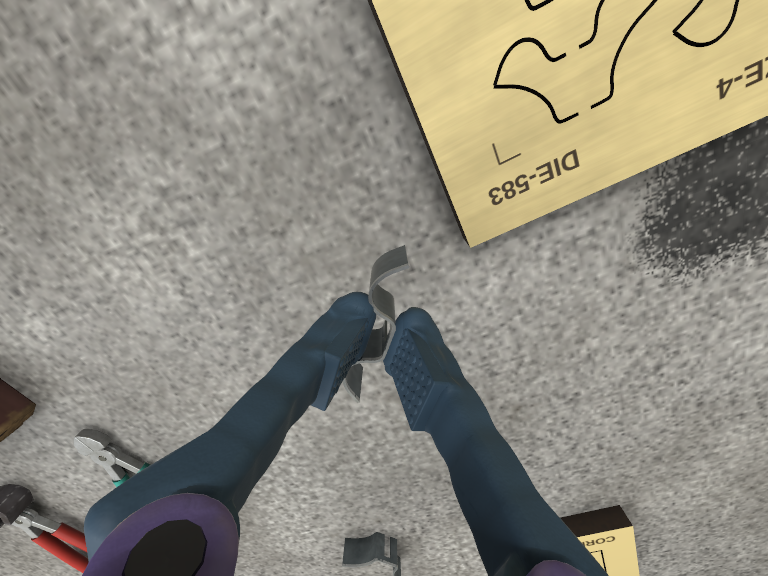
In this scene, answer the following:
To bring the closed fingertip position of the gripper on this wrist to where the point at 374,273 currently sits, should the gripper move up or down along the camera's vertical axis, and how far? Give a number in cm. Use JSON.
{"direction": "up", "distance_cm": 2.3}

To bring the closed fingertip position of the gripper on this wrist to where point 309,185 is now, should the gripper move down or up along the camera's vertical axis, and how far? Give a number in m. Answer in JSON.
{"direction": "up", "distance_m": 0.074}

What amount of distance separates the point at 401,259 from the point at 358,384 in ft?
0.209

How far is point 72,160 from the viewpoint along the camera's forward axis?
0.573 ft

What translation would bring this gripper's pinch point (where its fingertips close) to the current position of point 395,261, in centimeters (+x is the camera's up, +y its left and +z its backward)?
(2.7, -0.6, 1.3)

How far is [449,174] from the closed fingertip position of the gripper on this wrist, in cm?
8.4

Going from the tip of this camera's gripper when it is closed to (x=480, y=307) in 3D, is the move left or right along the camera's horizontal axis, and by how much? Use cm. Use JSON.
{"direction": "right", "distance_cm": 6.5}

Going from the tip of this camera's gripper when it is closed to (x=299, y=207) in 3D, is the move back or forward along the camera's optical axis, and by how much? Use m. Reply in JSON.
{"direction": "forward", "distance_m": 0.050}

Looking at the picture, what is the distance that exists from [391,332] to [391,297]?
0.069ft

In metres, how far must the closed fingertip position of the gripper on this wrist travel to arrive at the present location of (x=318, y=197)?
0.090

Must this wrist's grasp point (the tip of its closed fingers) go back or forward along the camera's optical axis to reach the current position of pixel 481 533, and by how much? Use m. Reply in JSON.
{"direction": "back", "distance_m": 0.060}

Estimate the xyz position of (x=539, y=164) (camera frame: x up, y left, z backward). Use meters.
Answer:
(0.060, -0.076, -0.157)

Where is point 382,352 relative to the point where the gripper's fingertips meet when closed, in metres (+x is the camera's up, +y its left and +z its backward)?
(-0.009, -0.001, 0.002)

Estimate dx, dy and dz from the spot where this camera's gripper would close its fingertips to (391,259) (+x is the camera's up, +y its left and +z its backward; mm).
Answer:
(28, -4, 9)

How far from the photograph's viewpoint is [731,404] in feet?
0.805

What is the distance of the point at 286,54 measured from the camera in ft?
0.504

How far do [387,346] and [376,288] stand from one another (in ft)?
0.082

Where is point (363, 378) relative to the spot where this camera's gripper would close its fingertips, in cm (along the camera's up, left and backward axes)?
(-5.0, 1.4, -10.3)

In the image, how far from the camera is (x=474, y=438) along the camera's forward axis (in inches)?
3.33

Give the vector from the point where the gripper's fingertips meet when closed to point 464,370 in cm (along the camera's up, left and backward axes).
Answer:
(-4.3, -6.0, -9.9)
